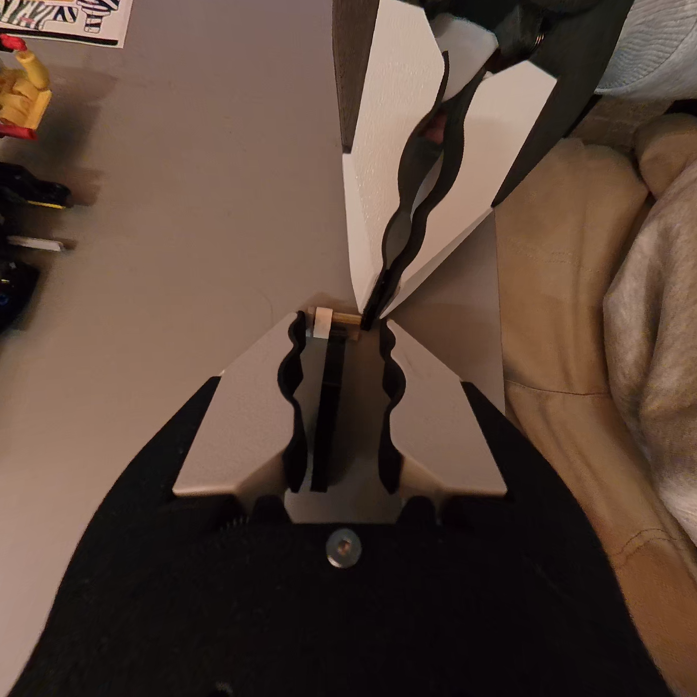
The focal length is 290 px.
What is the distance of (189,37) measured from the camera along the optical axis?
0.186 metres

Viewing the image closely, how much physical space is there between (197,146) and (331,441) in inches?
7.22

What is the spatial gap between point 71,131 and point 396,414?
0.235m

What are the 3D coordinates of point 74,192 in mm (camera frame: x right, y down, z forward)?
(-147, -84, 157)

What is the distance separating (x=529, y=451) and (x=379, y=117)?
11.2cm

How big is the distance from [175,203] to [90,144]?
0.198 feet

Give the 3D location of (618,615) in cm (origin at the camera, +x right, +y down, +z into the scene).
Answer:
(4.2, 4.2, 4.6)

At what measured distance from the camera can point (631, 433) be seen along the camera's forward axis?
17.9 centimetres

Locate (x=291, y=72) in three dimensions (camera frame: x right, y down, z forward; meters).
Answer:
(-0.037, -0.177, 0.188)

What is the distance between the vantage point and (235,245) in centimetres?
15.9

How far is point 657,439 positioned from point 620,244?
151 mm

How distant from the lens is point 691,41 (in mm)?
149

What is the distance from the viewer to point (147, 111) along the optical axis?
6.77 inches

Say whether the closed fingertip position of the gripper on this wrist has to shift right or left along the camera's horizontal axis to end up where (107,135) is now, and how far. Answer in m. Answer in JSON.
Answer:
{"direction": "left", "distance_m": 0.137}

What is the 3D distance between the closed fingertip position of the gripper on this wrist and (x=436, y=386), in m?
0.072

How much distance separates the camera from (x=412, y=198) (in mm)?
173

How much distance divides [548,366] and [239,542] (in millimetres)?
229

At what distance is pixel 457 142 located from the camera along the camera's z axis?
10.8 cm

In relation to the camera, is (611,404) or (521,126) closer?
(521,126)

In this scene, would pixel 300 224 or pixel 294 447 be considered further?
pixel 300 224

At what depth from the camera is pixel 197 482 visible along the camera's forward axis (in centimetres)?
6.4

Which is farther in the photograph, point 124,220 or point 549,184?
point 549,184

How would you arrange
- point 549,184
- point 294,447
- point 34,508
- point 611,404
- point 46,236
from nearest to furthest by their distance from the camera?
point 294,447 < point 34,508 < point 46,236 < point 611,404 < point 549,184

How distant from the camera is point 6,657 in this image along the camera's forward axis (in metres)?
0.113

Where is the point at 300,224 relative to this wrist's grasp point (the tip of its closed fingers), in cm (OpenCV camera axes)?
(-2.7, -5.6, 1.3)

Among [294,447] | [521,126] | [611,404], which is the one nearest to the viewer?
[294,447]

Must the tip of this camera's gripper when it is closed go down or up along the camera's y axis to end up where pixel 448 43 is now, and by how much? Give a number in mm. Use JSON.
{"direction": "up", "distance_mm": 95}
